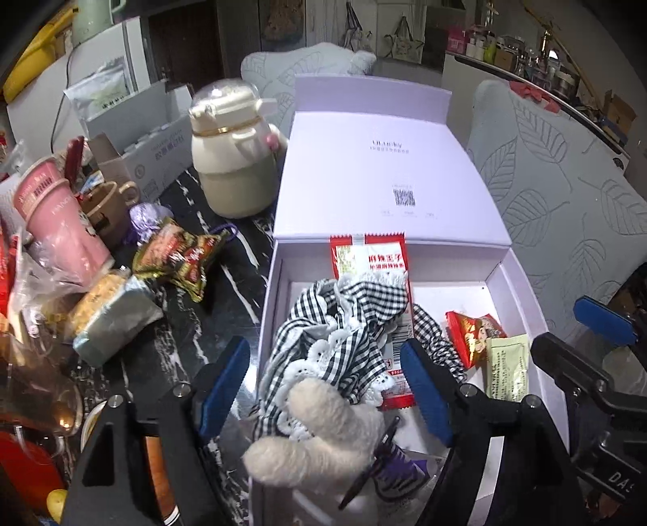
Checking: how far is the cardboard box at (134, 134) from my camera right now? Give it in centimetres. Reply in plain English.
The depth is 29.5 cm.

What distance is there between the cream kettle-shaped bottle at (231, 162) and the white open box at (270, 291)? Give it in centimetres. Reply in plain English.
It comes to 14.8 cm.

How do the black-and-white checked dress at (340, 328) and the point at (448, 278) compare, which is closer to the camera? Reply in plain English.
Pretty sure it's the black-and-white checked dress at (340, 328).

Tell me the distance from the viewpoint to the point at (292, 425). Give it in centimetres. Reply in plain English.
Maybe 9.2 cm.

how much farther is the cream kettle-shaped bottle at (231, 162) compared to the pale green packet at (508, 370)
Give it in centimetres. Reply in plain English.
My estimate is 7.6 cm.

